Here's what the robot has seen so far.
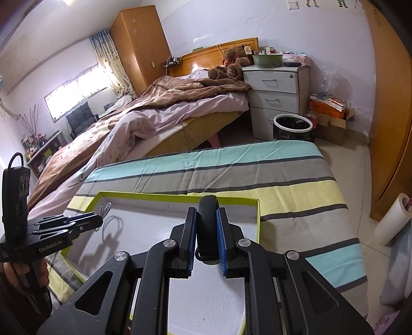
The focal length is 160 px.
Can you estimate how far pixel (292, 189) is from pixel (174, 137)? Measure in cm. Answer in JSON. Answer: {"estimate_cm": 70.9}
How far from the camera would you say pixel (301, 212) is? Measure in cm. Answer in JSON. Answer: {"estimate_cm": 16.2}
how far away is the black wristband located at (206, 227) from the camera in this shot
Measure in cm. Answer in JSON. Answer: {"estimate_cm": 11.5}
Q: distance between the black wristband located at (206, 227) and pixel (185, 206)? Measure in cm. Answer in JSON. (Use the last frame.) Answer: {"estimate_cm": 9.0}
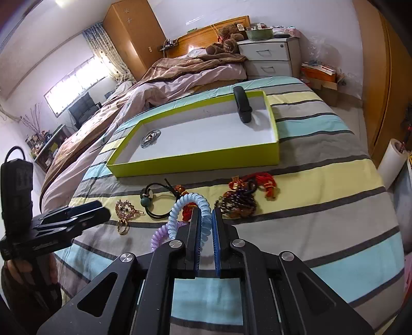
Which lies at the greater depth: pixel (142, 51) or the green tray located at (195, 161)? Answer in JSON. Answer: {"estimate": "pixel (142, 51)"}
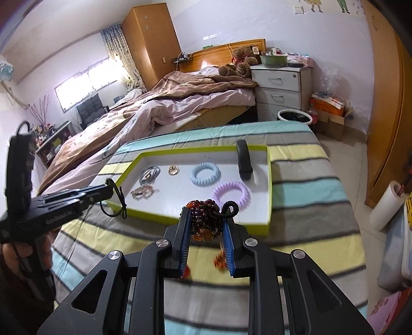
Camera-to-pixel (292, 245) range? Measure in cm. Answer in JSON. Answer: {"estimate_cm": 15.3}
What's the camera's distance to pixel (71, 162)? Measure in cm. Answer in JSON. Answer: {"estimate_cm": 64.5}
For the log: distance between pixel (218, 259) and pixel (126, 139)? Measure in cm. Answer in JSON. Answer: {"estimate_cm": 68.4}
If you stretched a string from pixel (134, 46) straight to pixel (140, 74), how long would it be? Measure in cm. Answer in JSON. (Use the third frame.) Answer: {"estimate_cm": 55.2}
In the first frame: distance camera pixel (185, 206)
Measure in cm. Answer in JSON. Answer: {"estimate_cm": 20.1}
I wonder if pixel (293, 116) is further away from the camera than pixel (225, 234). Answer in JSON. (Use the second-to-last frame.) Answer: {"estimate": true}
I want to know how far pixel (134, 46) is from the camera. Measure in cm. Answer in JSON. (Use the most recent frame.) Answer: {"estimate_cm": 181.3}
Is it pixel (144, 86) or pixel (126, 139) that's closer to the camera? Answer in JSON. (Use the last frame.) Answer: {"estimate": "pixel (126, 139)"}
